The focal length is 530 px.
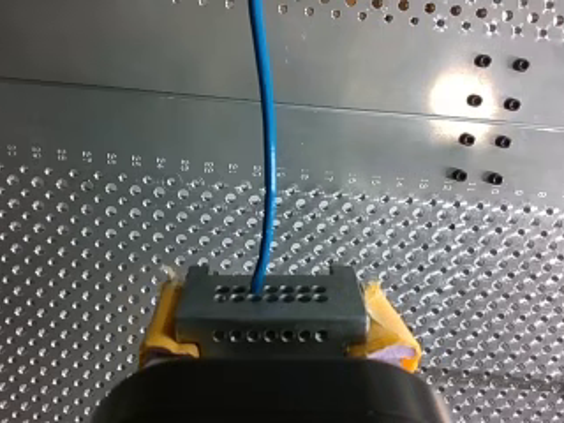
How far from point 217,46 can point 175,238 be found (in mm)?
162

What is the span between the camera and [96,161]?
43.3 centimetres

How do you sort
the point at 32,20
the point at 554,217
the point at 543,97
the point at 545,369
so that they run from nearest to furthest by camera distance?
the point at 32,20 < the point at 543,97 < the point at 554,217 < the point at 545,369

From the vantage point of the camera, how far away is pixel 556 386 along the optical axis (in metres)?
0.512

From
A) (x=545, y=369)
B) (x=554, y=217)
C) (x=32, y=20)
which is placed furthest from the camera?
(x=545, y=369)

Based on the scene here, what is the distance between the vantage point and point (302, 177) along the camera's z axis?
0.444 m

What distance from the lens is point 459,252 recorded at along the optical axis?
1.536 ft

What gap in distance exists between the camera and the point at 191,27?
40.7cm

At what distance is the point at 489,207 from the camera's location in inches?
18.02

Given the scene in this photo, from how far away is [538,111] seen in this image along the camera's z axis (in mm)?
437

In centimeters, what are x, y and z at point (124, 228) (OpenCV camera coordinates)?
(-13.5, 1.4, 44.9)

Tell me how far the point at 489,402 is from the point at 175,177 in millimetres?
365

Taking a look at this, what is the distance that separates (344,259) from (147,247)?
0.173 metres

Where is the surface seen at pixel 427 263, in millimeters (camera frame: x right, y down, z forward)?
(127, 46, 470)

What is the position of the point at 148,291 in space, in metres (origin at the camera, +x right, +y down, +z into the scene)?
(-0.119, 0.072, 0.468)

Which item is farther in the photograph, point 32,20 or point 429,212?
point 429,212

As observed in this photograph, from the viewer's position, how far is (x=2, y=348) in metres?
0.479

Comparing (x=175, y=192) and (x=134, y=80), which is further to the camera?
(x=175, y=192)

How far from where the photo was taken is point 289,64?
418mm

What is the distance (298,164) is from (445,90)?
5.05 inches

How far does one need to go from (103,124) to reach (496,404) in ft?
1.447

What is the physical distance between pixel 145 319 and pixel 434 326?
263 millimetres

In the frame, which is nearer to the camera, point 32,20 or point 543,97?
point 32,20
